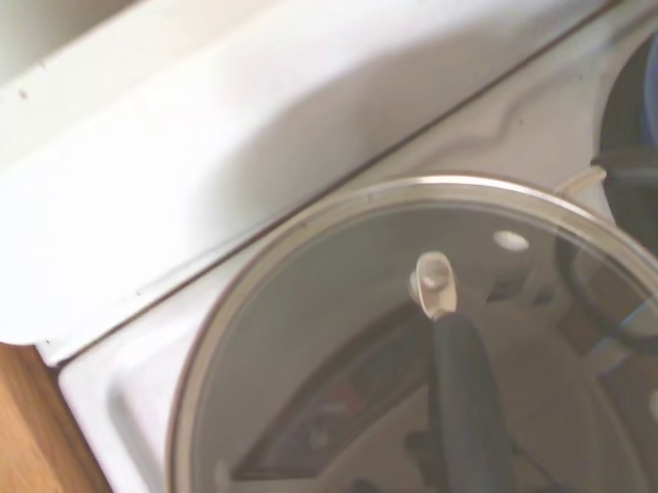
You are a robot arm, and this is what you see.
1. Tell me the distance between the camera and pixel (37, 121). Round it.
23 cm.
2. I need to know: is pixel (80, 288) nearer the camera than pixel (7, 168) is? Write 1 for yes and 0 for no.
0
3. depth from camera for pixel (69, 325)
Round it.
29 cm.
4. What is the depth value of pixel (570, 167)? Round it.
33 cm.
